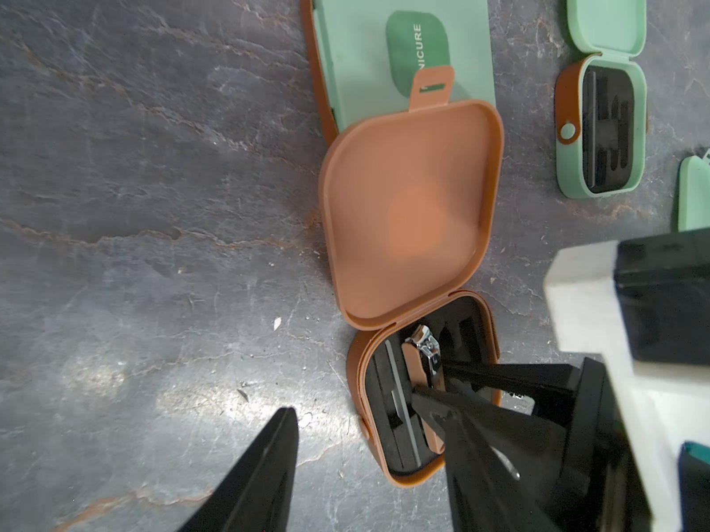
Need depth of the spot at <295, 118> from the camera. Measure in inches.
6.3 in.

What is the distance between the camera and the spot at <128, 332> in inches?
5.6 in.

distance the spot at <167, 299> and the spot at <51, 403>
Measure in inches.
2.3 in.

I want to know how far the spot at <167, 299> is from the camera. Measure in inches.
5.8 in.

